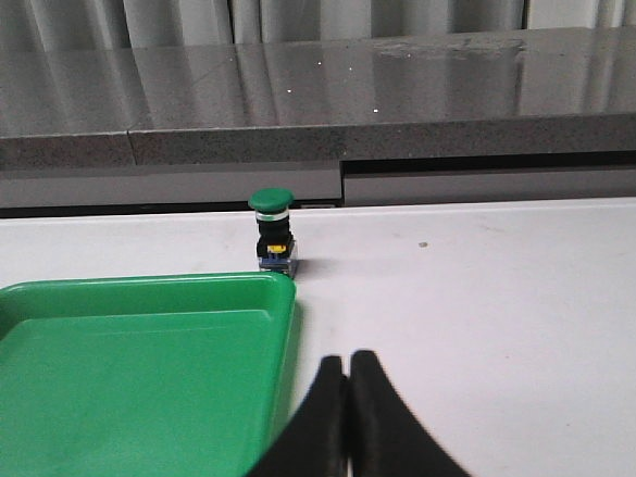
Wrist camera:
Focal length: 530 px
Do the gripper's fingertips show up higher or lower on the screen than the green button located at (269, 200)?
lower

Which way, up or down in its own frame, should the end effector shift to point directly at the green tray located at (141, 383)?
down

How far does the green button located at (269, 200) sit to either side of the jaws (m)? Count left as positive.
0.069

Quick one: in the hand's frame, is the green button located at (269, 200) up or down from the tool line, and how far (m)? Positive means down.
0.049

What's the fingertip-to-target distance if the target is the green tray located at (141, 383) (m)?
0.301

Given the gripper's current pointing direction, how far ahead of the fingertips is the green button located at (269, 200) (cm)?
33.7

